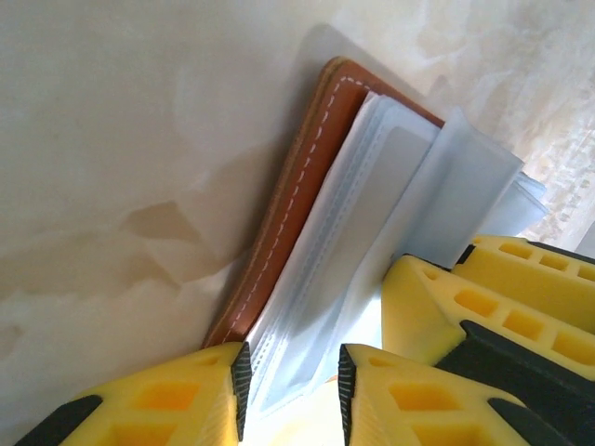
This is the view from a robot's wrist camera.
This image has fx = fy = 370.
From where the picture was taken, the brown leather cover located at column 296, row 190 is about 7 cm away.
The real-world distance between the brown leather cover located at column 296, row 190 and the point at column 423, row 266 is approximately 6 cm.
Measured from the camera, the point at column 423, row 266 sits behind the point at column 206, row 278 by 3 cm.
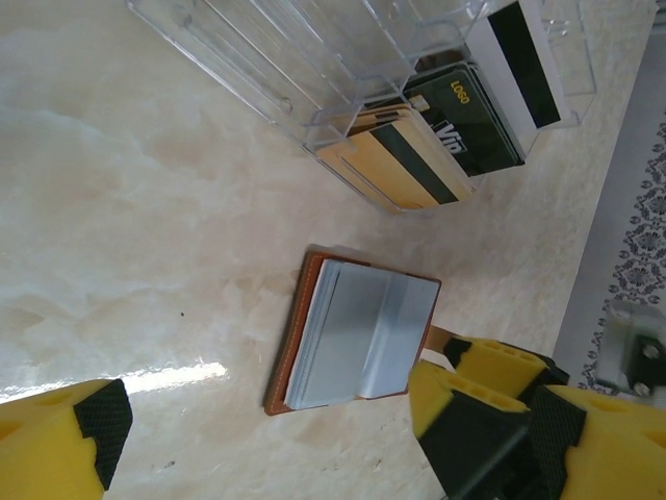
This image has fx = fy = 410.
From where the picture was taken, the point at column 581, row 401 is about 8 cm away.
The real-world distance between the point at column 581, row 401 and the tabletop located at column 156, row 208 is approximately 16 cm.
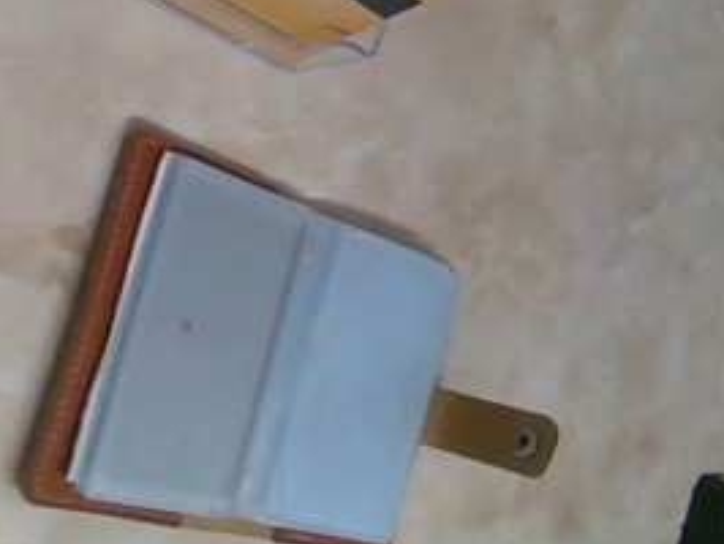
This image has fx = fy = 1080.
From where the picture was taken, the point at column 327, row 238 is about 34 cm away.
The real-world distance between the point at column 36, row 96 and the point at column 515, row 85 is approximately 22 cm.
